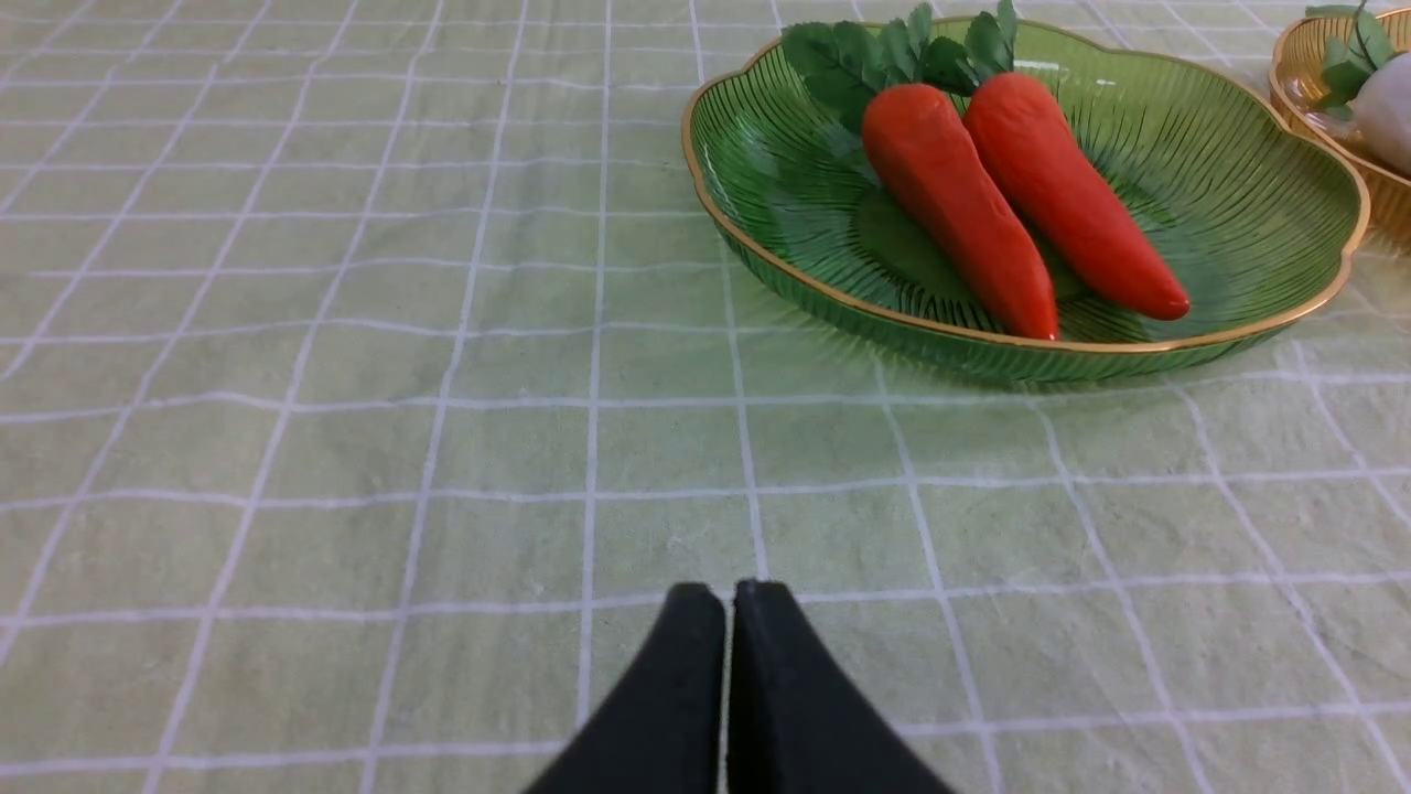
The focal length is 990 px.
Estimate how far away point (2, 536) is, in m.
0.275
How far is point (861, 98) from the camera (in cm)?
43.6
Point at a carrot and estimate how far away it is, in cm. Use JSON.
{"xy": [918, 147], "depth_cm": 39.1}
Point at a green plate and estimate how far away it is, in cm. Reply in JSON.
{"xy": [1247, 202], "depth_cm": 39.8}
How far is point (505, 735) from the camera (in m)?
0.238
